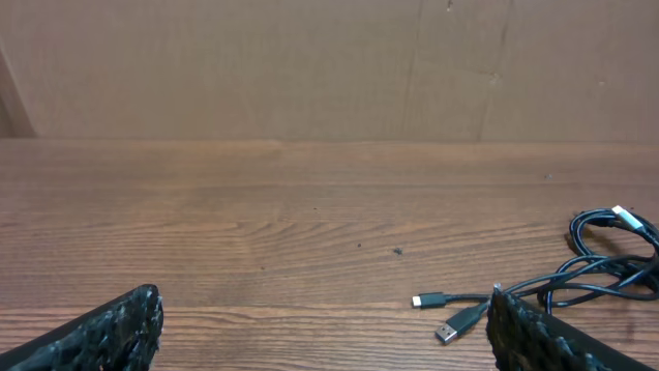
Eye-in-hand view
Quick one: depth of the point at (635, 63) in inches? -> 22.6 inches
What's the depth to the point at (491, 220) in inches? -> 16.2 inches
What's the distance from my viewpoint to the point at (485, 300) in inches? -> 12.0 inches
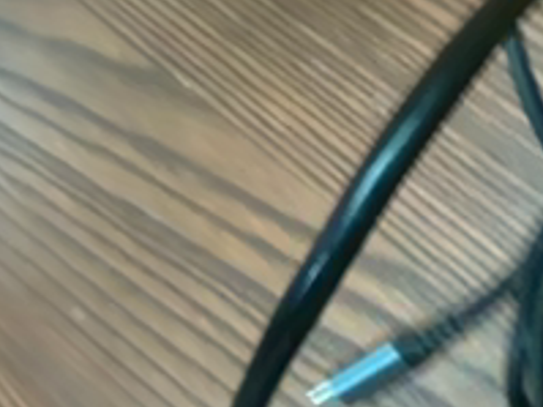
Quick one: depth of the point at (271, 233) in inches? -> 9.7 inches
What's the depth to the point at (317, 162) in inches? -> 9.4 inches
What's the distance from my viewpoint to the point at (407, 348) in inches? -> 8.7 inches
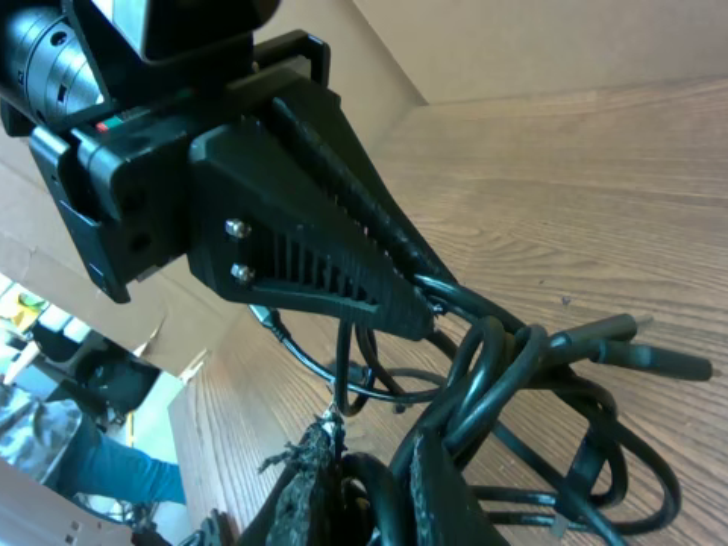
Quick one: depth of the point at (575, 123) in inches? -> 24.9 inches
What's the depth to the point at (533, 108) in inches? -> 28.6 inches
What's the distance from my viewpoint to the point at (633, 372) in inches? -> 15.1 inches
